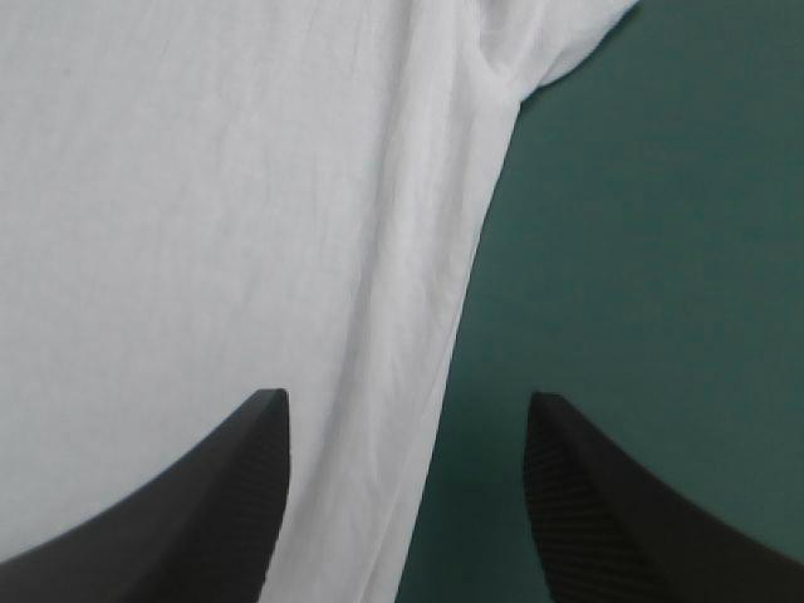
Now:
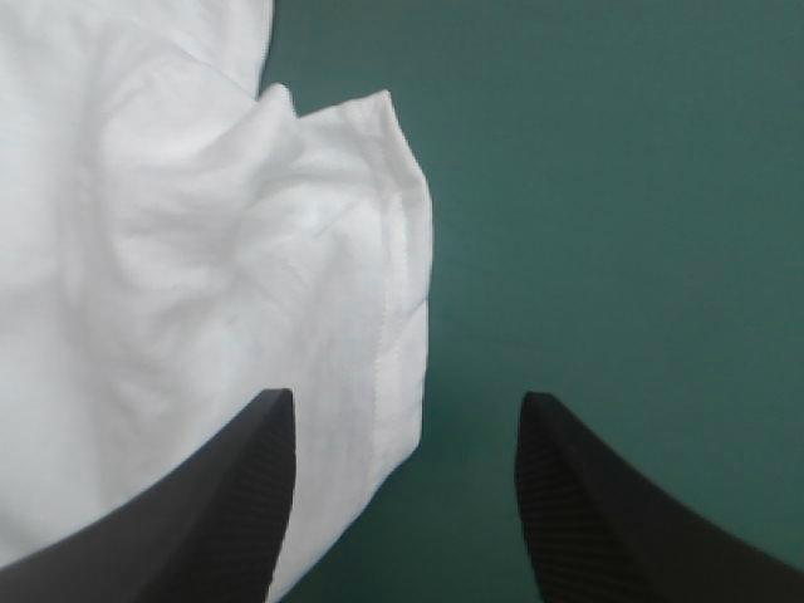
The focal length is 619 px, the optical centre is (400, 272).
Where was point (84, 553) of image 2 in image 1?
on the gripper
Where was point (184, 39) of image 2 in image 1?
[410, 226]
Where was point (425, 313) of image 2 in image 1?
hidden
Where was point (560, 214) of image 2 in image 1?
[756, 442]
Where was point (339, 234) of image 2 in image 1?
hidden
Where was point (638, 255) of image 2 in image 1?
out of view
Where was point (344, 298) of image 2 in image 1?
hidden
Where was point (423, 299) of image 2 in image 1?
hidden
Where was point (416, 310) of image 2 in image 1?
hidden
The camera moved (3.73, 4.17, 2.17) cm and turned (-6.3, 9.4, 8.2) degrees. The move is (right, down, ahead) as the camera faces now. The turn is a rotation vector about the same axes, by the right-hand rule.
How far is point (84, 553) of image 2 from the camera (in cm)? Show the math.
In image 1: it moves with the camera, so can't triangulate
Depth ≈ 6.7 cm
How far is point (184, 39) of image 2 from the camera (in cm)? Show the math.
In image 1: (410, 226)
Lens distortion: small
With the camera's turn undone = (410, 226) rotated by (6.3, -9.4, -8.2) degrees = (296, 162)
Parallax in y = 162 − 39 = 123 px
Pixels from centre = 162 − 272 = -110 px
Depth = (focal length × move down − pixels from centre × move ahead) ÷ parallax = (619 × 4.17 − (-110) × 2.17) ÷ 123 = (2581.23 − (-238.7)) ÷ 123 = 2819.93 ÷ 123 = 22.9 cm
